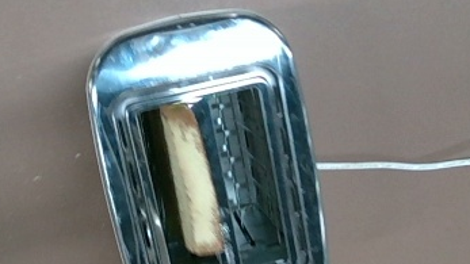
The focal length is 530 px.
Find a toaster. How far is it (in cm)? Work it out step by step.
Position in the image: (203, 54)
Edge pixels: (107, 201), (313, 159)
Size in pixels = sqrt((313 - 107)^2 + (201 - 159)^2) = 210 px
Physical size: about 15.3 cm
Depth = focal length * physical size / size in pixels = 530 * 15.3 / 210 = 38.6 cm
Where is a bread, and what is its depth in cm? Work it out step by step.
Position in the image: (190, 180)
Edge pixels: (179, 103), (207, 255)
Size in pixels = sqrt((207 - 179)^2 + (255 - 103)^2) = 155 px
Physical size: about 11.3 cm
Depth = focal length * physical size / size in pixels = 530 * 11.3 / 155 = 38.6 cm
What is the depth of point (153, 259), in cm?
38.2
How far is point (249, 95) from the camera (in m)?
0.40
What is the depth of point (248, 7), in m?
0.54
